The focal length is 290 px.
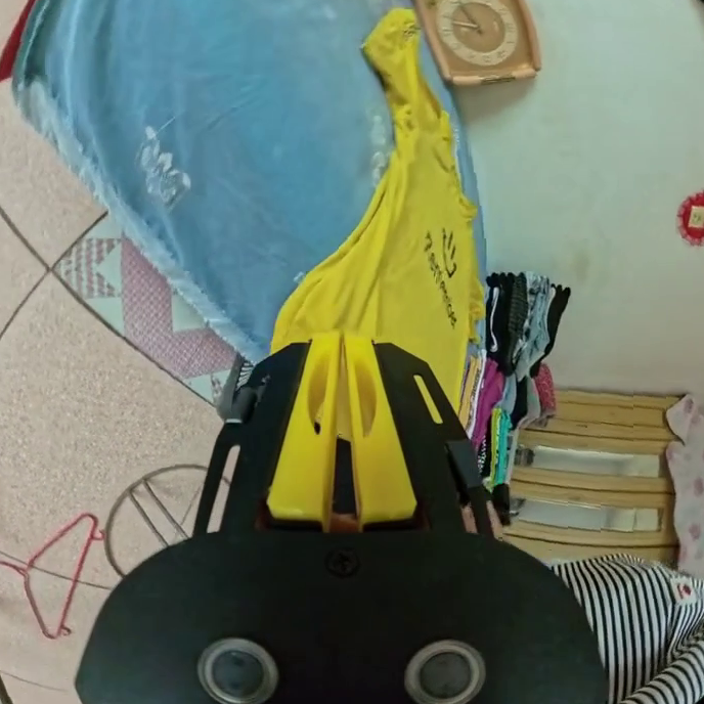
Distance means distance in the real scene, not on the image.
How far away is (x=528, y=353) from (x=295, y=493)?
4.306 feet

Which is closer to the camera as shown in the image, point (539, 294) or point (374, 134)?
point (374, 134)

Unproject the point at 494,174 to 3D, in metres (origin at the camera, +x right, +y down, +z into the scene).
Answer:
(0.603, -0.734, 0.980)

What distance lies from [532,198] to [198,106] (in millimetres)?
1312

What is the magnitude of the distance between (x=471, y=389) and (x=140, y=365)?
1019 mm

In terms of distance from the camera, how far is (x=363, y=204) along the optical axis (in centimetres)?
31.1

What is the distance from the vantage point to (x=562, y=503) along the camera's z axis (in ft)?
5.156

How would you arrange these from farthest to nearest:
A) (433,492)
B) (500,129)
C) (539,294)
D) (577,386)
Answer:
1. (577,386)
2. (539,294)
3. (500,129)
4. (433,492)

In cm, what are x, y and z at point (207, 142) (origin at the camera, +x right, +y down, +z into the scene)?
(-12.7, -18.4, 19.3)

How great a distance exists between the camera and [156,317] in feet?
1.982

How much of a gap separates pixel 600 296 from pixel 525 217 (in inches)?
26.19

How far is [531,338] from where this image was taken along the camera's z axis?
1.087m

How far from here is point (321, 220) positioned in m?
0.272

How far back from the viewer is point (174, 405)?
0.684 metres

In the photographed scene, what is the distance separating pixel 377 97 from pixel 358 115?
0.286 ft

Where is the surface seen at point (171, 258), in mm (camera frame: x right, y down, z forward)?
(-267, -137, 362)

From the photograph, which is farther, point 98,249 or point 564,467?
point 564,467

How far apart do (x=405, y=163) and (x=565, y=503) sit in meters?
2.325

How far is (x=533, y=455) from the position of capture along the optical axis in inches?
72.04

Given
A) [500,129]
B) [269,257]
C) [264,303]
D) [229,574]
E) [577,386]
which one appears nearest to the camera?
[229,574]

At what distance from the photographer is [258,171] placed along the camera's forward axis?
21.6cm

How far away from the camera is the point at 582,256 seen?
108.9 centimetres
